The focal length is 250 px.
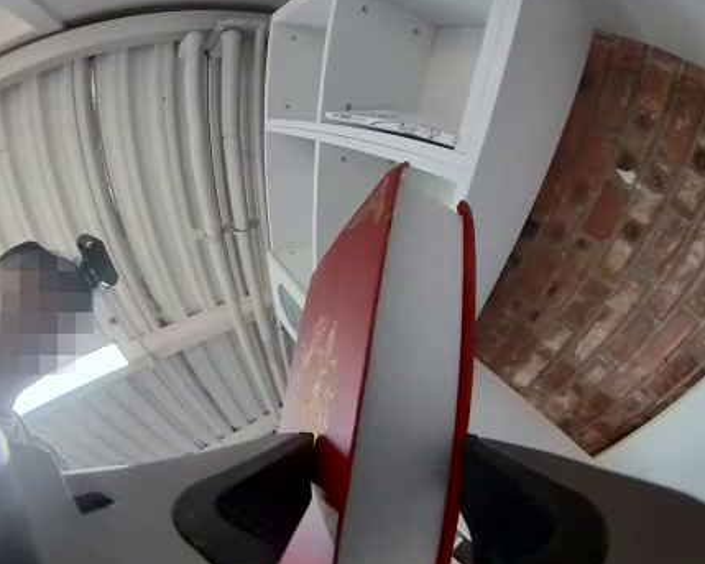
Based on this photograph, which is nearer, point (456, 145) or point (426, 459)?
point (426, 459)

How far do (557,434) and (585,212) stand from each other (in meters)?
0.461

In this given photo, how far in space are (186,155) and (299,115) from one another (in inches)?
43.63

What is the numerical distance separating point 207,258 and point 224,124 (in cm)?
97.3

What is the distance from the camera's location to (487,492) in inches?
2.10

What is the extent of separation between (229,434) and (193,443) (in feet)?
1.571

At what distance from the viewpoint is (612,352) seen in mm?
318

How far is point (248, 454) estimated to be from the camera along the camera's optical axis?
2.39 inches

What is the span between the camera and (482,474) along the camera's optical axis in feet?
0.189

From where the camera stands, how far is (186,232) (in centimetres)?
153.9

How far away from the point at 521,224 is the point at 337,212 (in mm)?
374

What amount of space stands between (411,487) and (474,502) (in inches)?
0.93

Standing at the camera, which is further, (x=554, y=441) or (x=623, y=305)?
(x=554, y=441)

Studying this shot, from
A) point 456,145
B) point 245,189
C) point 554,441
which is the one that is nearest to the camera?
point 456,145

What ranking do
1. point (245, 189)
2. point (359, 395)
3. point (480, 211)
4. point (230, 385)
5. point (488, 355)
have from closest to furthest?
point (359, 395), point (480, 211), point (488, 355), point (245, 189), point (230, 385)

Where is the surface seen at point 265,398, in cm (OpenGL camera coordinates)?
(-89.4, -112.7, -227.3)

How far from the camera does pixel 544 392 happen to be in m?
0.456

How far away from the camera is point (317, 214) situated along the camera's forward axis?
52.6 cm

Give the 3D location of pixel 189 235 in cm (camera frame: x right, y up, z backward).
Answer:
(-108.1, 32.4, -155.6)

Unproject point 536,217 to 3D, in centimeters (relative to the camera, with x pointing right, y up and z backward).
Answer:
(35.9, 14.0, -41.4)

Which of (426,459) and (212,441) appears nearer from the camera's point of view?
(426,459)

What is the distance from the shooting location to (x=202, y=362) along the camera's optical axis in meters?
2.101

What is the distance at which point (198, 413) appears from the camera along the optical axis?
232.4 centimetres
